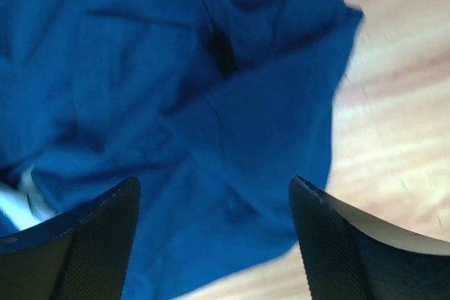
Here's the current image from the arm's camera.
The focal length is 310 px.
The blue cloth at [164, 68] lies to the gripper's left.
From the lens, the blue cloth is about 0.200 m away.
